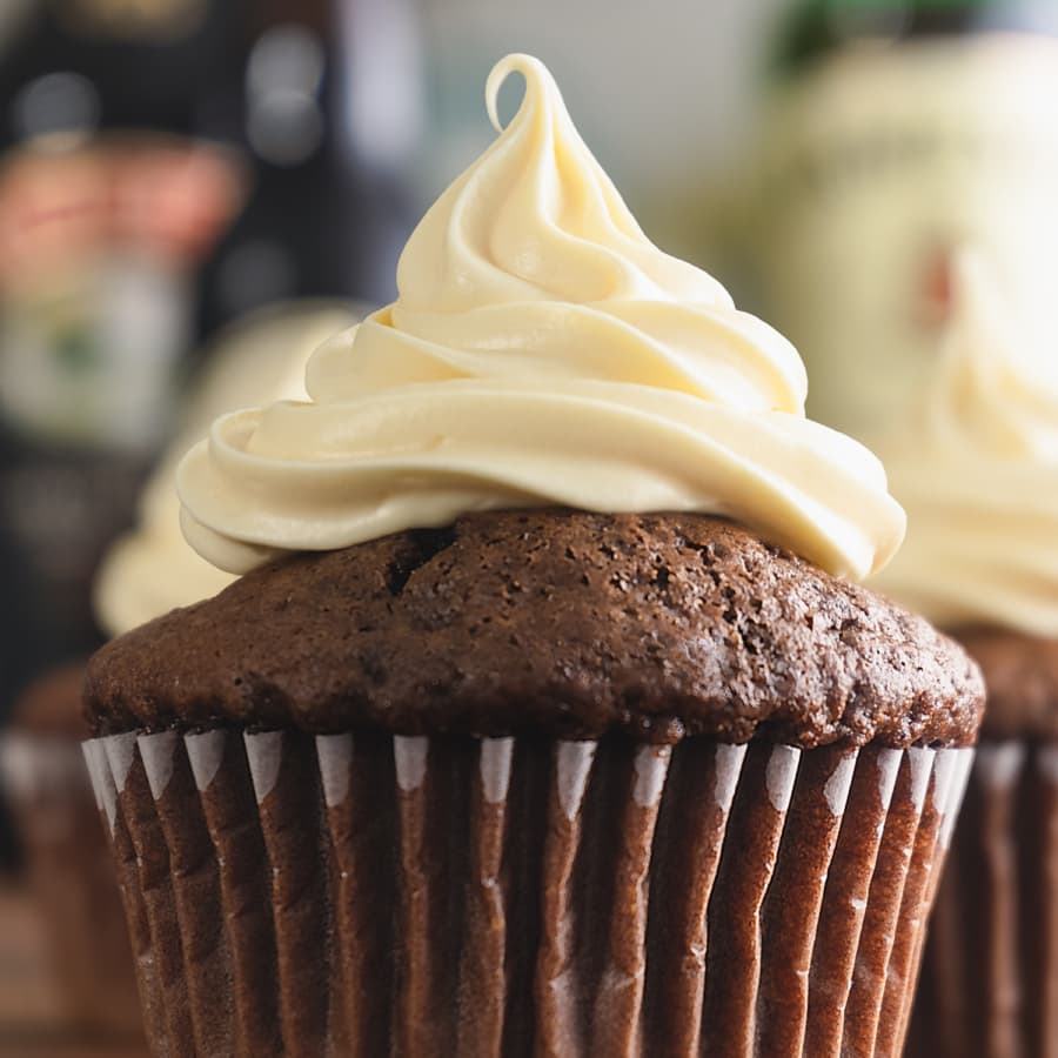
measured depth of the cupcake top at (546, 644) (inches): 6.6
3D dist the cupcake top at (546, 644) to the frosting swirl at (537, 384) (inches): 0.9
real distance pixel (375, 821) to pixel (341, 380) (inches): 1.5
depth to the frosting swirl at (537, 384) (inches): 7.2
estimated depth of pixel (878, 547) (inches): 7.5
straight-line distance pixel (878, 547) to pixel (226, 516) (inches): 2.1
